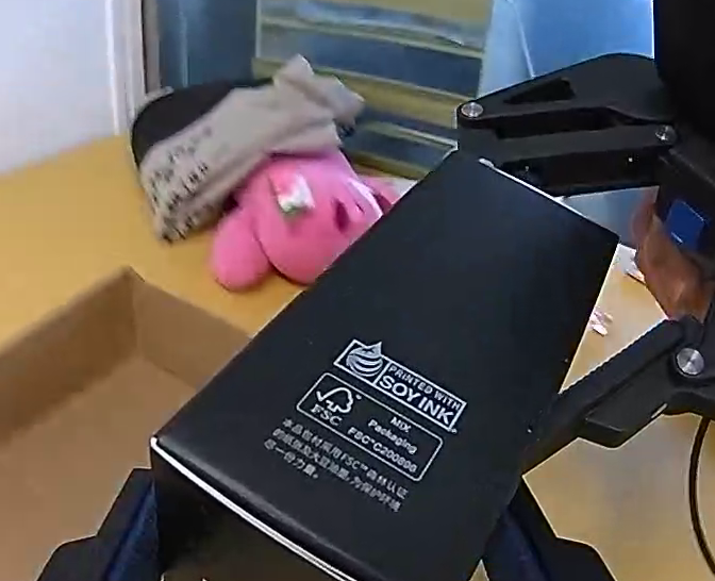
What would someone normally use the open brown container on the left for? It is normally used for holding, storing or shipping things.
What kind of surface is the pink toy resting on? A yellowish-tan tabletop
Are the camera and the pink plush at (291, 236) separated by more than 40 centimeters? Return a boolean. True
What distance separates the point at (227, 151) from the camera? 73.1 centimeters.
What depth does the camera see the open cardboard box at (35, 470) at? 42.6 centimeters.
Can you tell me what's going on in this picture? A black box with white printing is held up in front of the camera near black gripper parts, with an open cardboard box and a pink plush toy behind it.
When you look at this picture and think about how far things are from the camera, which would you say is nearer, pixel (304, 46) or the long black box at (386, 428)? The long black box at (386, 428).
